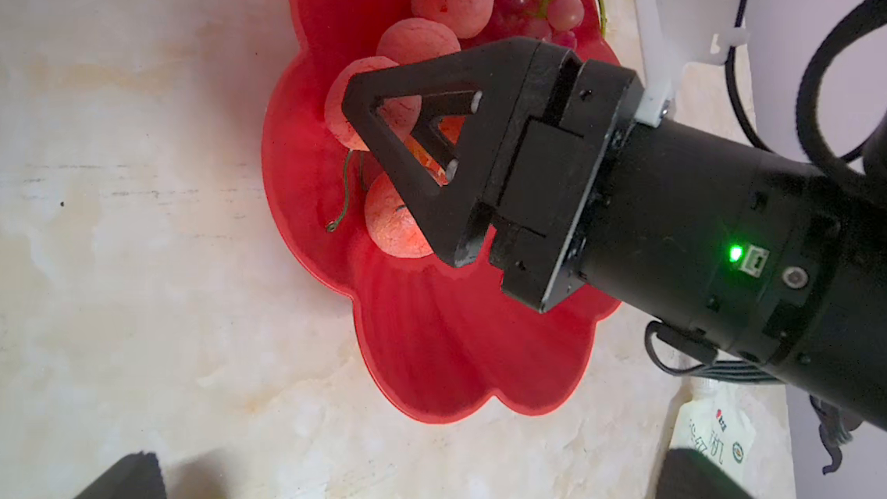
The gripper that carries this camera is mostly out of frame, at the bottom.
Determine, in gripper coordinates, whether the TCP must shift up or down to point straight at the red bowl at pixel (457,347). down
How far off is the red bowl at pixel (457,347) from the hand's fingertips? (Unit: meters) 0.163 metres
